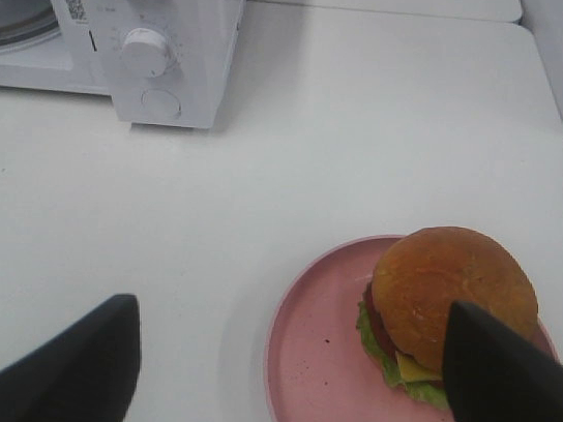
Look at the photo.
Question: I want to know how far the surface at x=440, y=11 is from the camera.
Answer: 64.9 centimeters

Question: Tell me the distance from the viewpoint to the surface at x=417, y=354.
Answer: 32.4 centimeters

Question: Quick one: depth of the surface at x=519, y=1?
Answer: 66.7 centimeters

